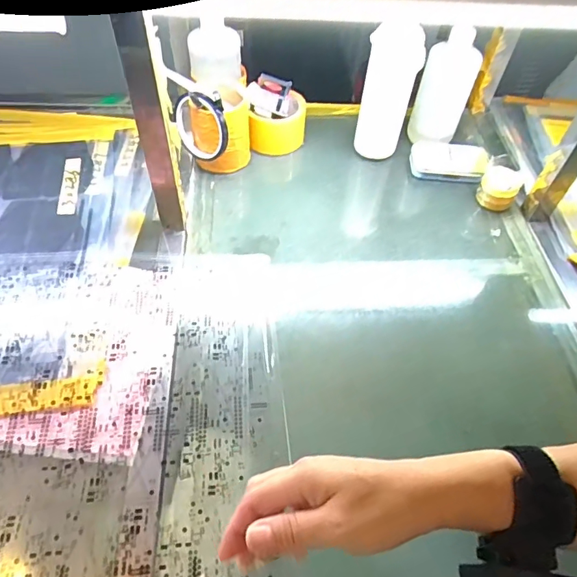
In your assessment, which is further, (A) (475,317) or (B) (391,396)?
(A) (475,317)

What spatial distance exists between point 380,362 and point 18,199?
0.505 meters

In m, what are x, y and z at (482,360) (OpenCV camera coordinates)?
(0.221, 0.082, 0.518)

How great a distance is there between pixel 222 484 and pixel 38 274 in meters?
0.317

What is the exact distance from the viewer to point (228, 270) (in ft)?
1.846

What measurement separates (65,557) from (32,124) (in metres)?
0.611

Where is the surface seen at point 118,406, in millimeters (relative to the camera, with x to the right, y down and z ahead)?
(-168, 117, 448)

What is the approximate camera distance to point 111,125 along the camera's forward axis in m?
0.691

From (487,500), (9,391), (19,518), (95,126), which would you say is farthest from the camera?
(95,126)

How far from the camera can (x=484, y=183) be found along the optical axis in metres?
0.628

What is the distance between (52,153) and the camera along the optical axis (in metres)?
0.654

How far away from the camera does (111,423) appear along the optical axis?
43.9cm

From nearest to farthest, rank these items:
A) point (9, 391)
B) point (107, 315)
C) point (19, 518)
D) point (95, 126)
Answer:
point (19, 518) < point (9, 391) < point (107, 315) < point (95, 126)

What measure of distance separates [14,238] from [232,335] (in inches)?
11.67

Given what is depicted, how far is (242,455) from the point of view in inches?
16.99

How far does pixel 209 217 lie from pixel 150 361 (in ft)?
0.761

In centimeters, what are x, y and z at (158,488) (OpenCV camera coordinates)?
(-11.8, 18.1, 41.1)

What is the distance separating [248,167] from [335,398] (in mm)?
385

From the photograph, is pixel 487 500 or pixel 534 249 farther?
pixel 534 249

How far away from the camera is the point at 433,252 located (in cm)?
60.6

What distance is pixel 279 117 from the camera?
2.173 ft

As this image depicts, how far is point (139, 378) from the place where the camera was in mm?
465

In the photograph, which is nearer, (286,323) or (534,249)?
(286,323)
